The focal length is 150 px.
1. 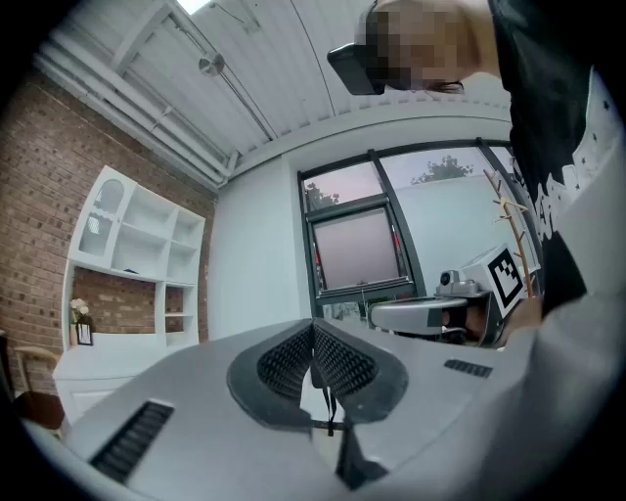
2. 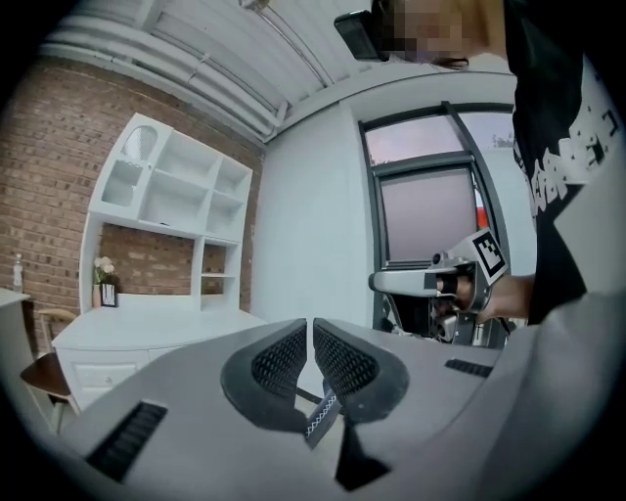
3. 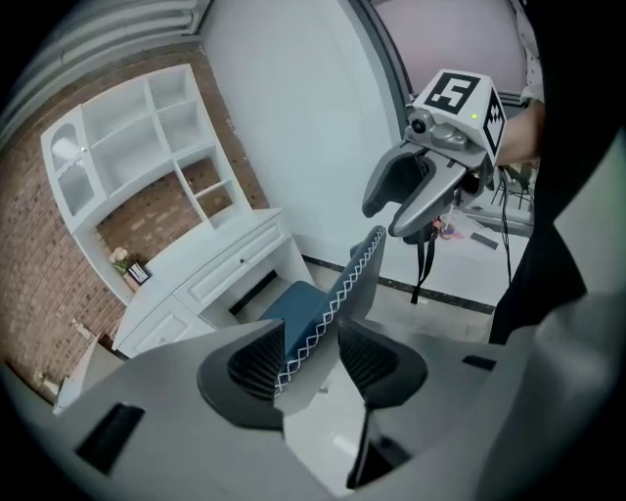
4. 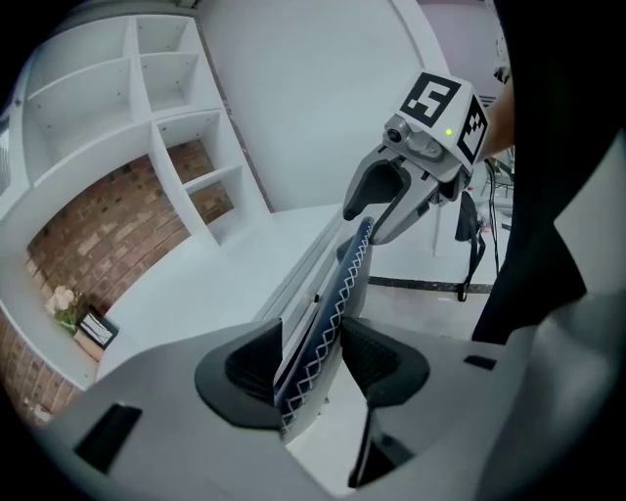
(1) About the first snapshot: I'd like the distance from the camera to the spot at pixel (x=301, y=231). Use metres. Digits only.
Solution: 1.42
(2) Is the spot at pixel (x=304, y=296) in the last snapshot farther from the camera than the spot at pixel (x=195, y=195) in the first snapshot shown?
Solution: No
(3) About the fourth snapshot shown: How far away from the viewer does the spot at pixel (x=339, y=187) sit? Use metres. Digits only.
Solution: 0.76
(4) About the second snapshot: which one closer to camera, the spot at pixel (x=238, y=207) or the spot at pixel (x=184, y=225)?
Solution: spot at pixel (x=184, y=225)
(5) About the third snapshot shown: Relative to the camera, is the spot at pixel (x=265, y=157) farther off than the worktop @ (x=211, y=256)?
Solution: Yes
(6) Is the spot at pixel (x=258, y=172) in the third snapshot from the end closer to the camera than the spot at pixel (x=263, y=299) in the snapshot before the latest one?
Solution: No
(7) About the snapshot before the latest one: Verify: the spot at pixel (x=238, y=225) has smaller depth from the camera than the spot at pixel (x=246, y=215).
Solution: Yes
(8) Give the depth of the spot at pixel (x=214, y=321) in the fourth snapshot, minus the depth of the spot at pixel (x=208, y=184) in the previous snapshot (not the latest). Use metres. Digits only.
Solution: -0.74
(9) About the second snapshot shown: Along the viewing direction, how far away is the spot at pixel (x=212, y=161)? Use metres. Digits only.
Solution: 0.94
